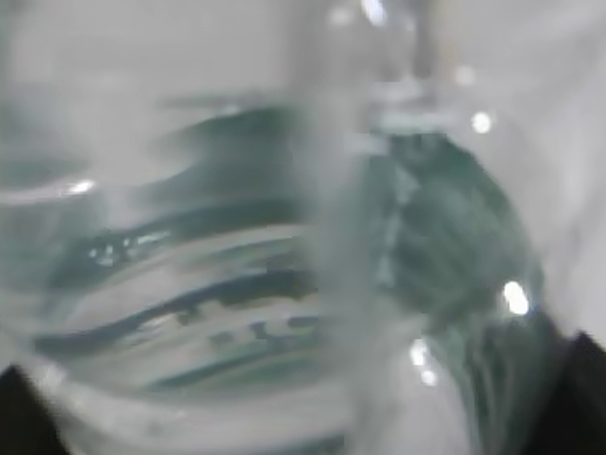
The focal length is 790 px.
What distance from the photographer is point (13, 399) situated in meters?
0.089

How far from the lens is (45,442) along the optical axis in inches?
3.43

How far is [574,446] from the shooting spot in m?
0.085

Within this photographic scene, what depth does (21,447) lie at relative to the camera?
0.266 feet

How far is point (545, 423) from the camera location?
9.4 centimetres
